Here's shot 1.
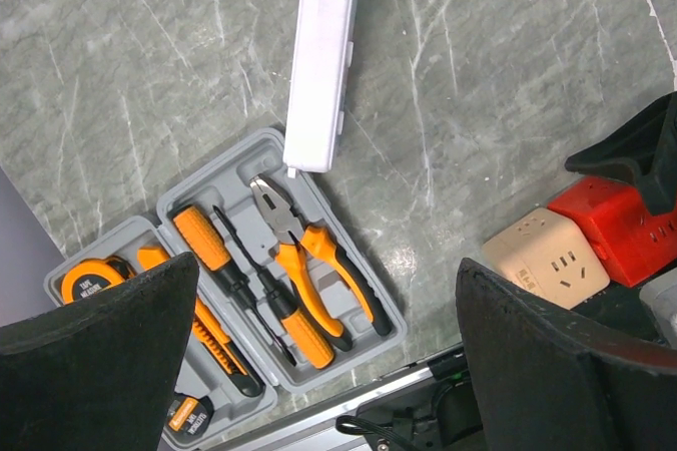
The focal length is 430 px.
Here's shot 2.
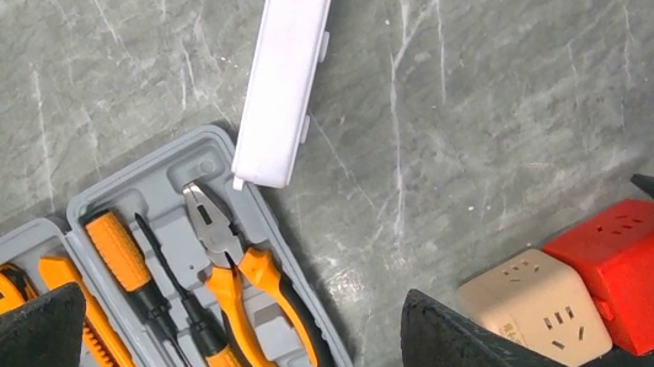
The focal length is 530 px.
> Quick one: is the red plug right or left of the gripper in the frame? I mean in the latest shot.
right
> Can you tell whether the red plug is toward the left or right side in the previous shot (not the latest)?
right
